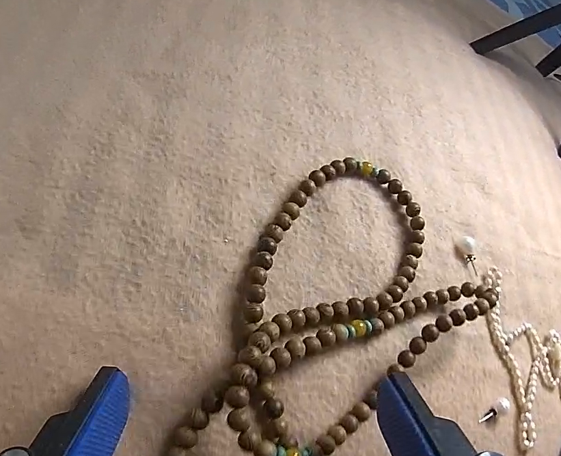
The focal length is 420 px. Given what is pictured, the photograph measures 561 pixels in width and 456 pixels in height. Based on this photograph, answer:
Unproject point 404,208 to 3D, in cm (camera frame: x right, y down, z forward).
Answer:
(5.6, -1.0, 18.5)

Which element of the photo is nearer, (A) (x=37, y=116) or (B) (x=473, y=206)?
(A) (x=37, y=116)

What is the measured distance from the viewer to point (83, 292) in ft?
0.389

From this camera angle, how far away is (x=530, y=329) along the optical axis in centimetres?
18.8

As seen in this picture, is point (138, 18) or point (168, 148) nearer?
point (168, 148)

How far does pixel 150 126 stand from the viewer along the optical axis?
15.4cm

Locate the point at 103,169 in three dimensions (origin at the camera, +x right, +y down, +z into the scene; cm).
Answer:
(-6.2, -2.2, 13.9)

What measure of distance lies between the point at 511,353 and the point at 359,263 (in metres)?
0.095

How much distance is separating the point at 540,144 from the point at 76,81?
316 millimetres

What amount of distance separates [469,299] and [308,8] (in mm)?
187

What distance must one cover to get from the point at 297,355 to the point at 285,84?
0.124 meters

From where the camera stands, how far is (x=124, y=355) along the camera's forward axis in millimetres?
116

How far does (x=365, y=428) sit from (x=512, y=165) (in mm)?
201

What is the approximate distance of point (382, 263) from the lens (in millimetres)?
167

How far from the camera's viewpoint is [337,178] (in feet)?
0.580

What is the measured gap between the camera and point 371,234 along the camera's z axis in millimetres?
171

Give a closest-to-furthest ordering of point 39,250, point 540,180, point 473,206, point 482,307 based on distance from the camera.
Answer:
1. point 39,250
2. point 482,307
3. point 473,206
4. point 540,180

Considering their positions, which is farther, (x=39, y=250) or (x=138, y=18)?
(x=138, y=18)

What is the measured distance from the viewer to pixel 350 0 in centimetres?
25.8

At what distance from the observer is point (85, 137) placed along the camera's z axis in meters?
0.141

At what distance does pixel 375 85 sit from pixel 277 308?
0.141 meters

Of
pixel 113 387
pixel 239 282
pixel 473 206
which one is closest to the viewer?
pixel 113 387

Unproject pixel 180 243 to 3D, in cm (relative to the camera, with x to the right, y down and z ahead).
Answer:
(-3.3, 0.5, 13.8)
